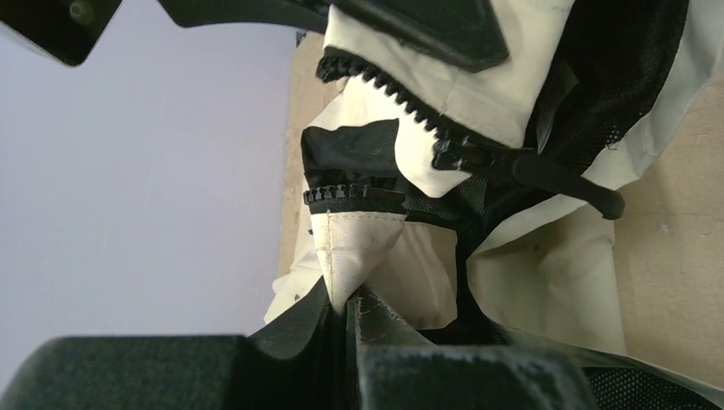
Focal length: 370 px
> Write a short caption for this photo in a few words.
Robot gripper handling an open zip
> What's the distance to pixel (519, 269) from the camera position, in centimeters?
The range from the camera to pixel (519, 269) is 29.8cm.
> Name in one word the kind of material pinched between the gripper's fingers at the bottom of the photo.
Fabric
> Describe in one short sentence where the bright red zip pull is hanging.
The zip pull is black, not red, and it hangs toward the right from the upper strip of zip teeth.
